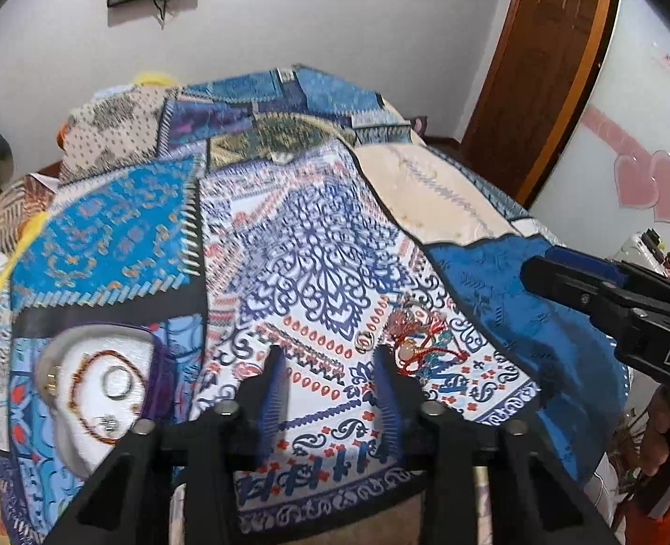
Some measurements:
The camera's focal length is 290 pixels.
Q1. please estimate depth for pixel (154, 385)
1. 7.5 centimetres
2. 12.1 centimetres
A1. 2

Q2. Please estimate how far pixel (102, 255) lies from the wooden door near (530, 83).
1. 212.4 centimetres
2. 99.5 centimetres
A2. 1

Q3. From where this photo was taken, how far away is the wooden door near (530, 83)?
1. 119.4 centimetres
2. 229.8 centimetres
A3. 1

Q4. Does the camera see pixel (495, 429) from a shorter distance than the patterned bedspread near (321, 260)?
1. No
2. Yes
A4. 2

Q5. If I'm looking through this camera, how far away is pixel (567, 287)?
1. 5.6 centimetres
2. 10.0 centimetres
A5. 2

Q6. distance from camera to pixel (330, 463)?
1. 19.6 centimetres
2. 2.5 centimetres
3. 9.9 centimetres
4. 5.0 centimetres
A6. 3

